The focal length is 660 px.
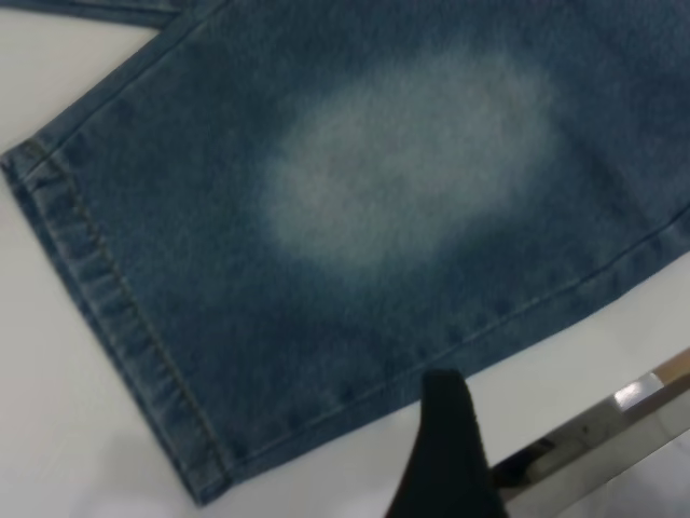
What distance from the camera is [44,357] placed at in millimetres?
281

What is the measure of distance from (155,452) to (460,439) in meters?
0.217

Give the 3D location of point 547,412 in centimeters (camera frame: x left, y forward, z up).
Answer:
(-9.3, 31.9, -7.1)

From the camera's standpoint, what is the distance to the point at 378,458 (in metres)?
0.302

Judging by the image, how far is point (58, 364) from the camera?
28.1cm

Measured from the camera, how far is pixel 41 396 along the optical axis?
279mm

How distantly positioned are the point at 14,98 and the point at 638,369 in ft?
1.038

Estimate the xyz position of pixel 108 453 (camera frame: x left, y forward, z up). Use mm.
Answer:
(103, 281, -80)

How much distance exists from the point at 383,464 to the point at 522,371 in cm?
8.0

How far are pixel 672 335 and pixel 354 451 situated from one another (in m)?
0.173

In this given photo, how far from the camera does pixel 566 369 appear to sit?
32.4 cm

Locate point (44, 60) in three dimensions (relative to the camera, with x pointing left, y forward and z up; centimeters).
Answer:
(13.4, 29.0, 8.9)

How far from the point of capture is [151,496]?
28.2 centimetres

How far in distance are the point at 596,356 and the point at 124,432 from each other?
0.732 ft

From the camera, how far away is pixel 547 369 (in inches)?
12.66

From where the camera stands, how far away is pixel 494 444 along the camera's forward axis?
313mm

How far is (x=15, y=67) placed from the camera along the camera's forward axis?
0.946 ft
